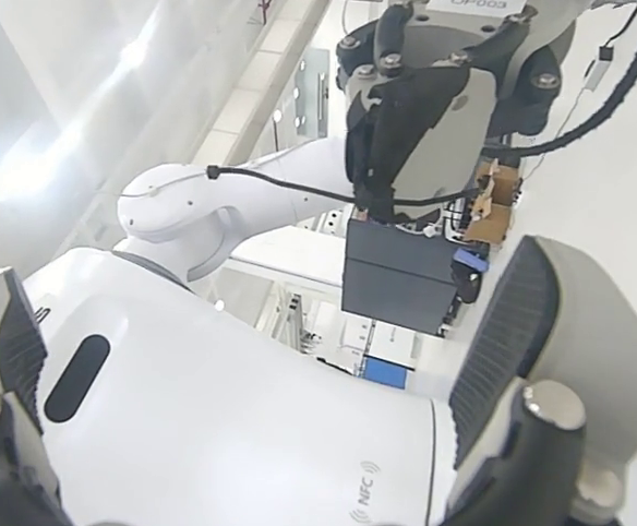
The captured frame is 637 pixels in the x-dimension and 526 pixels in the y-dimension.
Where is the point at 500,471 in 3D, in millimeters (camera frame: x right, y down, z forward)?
(25, 29, 75)

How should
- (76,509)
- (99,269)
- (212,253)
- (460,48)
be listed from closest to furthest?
(460,48) < (76,509) < (99,269) < (212,253)

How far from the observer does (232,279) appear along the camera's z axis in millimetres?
6911

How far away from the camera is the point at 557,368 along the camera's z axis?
0.268 ft

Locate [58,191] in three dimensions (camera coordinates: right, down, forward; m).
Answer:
(-2.781, -0.766, 4.784)

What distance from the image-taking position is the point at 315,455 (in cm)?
35.7

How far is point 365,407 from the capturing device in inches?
15.48

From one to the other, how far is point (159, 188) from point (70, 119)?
495.0 cm

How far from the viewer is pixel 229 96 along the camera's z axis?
6.439 m

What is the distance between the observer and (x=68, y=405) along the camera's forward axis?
0.343m

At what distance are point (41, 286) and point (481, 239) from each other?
188.50 inches

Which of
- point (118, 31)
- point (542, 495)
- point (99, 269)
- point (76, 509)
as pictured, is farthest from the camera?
point (118, 31)

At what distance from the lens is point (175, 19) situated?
545.3 centimetres

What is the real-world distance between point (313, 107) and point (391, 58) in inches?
280.69

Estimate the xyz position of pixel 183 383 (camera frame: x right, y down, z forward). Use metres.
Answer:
(-0.107, 0.092, 0.371)

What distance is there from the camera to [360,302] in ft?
19.664

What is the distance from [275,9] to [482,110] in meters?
7.654

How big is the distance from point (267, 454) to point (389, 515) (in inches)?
3.48

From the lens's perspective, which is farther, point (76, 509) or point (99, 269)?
point (99, 269)

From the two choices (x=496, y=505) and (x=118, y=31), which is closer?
(x=496, y=505)

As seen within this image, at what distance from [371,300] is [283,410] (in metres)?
5.551

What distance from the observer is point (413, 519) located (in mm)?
335

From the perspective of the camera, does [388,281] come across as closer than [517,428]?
No
